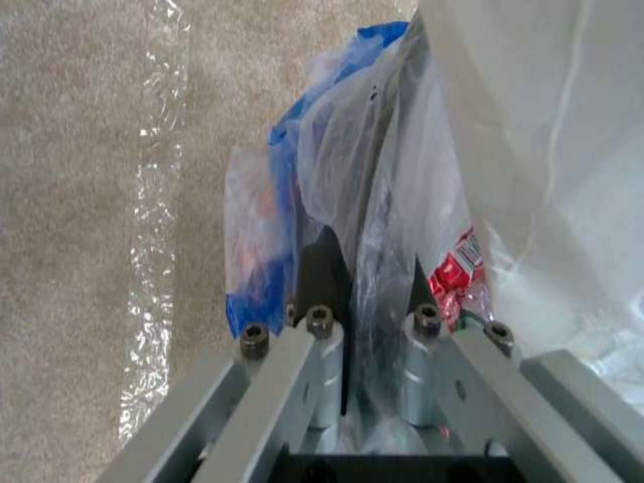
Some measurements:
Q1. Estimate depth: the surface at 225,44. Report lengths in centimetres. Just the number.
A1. 39.5

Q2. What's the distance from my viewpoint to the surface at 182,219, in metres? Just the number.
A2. 0.362

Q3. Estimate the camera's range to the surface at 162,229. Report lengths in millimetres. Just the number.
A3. 351

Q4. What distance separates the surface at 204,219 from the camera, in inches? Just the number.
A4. 14.7

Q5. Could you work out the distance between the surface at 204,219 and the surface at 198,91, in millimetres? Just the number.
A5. 110

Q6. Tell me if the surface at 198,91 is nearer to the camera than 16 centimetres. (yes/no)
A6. No.

